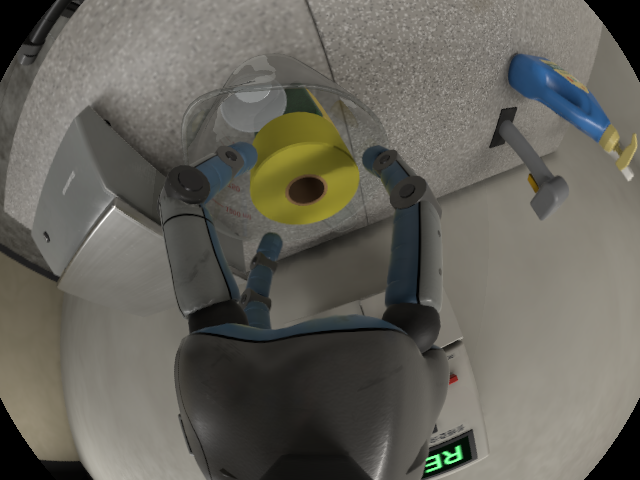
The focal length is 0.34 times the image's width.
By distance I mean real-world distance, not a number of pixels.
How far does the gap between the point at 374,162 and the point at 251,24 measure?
0.179 metres

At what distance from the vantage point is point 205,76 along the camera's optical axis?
14.5cm

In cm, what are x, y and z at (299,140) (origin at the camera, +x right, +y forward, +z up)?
(-1.1, 10.4, 5.2)

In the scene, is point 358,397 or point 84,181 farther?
point 84,181

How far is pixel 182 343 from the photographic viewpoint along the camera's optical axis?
3.9 cm

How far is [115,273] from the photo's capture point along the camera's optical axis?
0.193 m

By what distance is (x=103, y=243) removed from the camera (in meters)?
0.145

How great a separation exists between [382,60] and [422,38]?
61 millimetres

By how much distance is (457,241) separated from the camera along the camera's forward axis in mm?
417

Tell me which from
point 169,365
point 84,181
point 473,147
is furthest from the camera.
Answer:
point 169,365

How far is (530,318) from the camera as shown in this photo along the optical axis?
0.287 m

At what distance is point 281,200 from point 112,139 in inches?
8.00

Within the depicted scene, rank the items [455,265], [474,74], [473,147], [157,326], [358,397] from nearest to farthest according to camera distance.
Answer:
[358,397], [474,74], [473,147], [455,265], [157,326]

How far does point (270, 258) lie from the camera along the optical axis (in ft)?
0.445

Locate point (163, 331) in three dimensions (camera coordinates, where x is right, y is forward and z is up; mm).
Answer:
(-527, 544, -308)

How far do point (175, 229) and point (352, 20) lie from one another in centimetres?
23.5

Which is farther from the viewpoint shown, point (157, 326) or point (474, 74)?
point (157, 326)

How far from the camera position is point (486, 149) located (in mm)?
336

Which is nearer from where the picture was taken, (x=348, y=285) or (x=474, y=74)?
(x=474, y=74)

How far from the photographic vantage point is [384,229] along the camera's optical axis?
1.583ft

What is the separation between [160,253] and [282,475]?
0.252 m

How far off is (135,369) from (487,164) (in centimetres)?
133.1

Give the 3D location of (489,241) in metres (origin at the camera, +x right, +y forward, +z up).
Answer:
(0.393, 0.391, -0.003)
